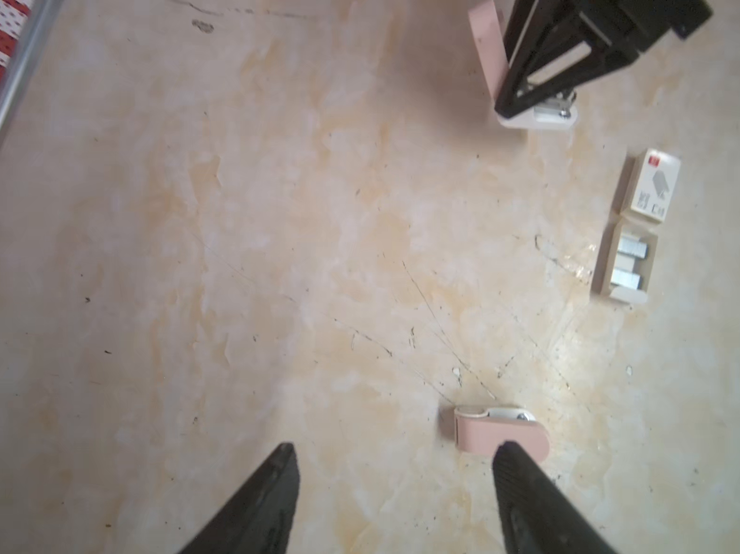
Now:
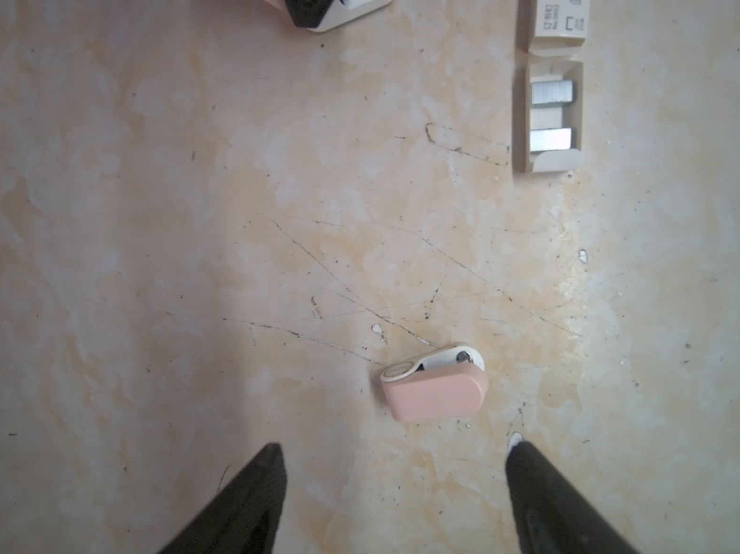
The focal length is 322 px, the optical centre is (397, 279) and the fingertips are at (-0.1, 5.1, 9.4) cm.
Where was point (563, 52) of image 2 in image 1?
[644, 224]
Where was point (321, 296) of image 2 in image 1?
[420, 330]
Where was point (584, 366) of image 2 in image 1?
[612, 460]
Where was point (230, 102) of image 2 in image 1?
[399, 166]
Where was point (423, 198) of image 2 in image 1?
[520, 284]
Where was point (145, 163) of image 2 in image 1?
[319, 183]
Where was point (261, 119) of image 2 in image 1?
[418, 186]
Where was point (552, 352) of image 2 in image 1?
[590, 440]
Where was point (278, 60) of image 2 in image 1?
[444, 153]
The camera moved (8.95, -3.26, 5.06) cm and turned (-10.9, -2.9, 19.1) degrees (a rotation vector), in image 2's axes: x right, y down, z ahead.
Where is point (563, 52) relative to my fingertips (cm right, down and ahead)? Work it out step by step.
In image 1: (644, 224)
Lens distortion: small
Without the rotation = (644, 224) rotated by (10.9, 2.9, -19.1) degrees = (645, 62)
Parallax in x = 645 − 563 = 82 px
Pixels from centre = 645 − 397 = 248 px
Depth = (focal length × move right − pixels from centre × move ahead) ÷ parallax = (322 × 8.95 − 248 × 5.06) ÷ 82 = (2881.9 − 1254.88) ÷ 82 = 1627.02 ÷ 82 = 19.8 cm
Right of the camera ≈ 10.1 cm
Down from the camera ≈ -13.0 cm
From the fingertips = (right, down, depth) − fingertips = (10.1, -13.0, 19.8) − (-0.1, 5.1, 9.4) = (10.2, -18.1, 10.4) cm
Between the fingers? no
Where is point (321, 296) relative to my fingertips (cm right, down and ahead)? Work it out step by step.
In image 1: (420, 330)
Lens distortion: small
Without the rotation = (420, 330) rotated by (10.9, 2.9, -19.1) degrees = (441, 257)
Parallax in x = 441 − 321 = 120 px
Pixels from centre = 441 − 397 = 44 px
Depth = (focal length × move right − pixels from centre × move ahead) ÷ parallax = (322 × 8.95 − 44 × 5.06) ÷ 120 = (2881.9 − 222.64) ÷ 120 = 2659.26 ÷ 120 = 22.2 cm
Right of the camera = (x − centre x) × depth ÷ focal length = (321 − 397) × 22.2 ÷ 322 = -5.2 cm
Down from the camera = (y − centre y) × depth ÷ focal length = (296 − 279) × 22.2 ÷ 322 = 1.2 cm
From the fingertips = (right, down, depth) − fingertips = (-5.2, 1.2, 22.2) − (-0.1, 5.1, 9.4) = (-5.1, -3.9, 12.8) cm
Between the fingers? no
